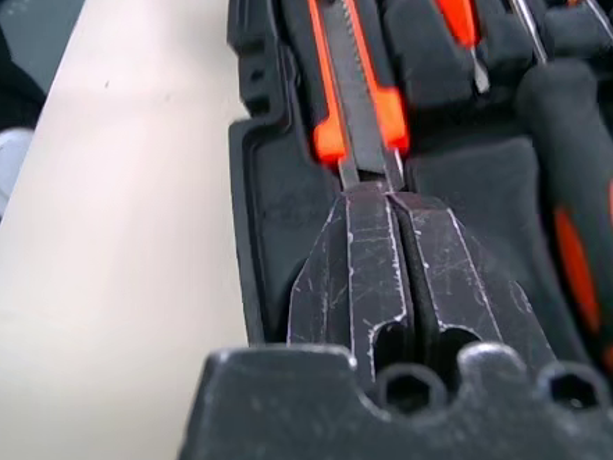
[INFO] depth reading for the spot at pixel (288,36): 19.6 centimetres
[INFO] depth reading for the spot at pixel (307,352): 5.4 centimetres
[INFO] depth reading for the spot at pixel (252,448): 4.5 centimetres
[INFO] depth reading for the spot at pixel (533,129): 15.5 centimetres
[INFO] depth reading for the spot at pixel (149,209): 19.9 centimetres
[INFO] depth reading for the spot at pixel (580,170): 14.0 centimetres
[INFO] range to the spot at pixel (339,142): 16.6 centimetres
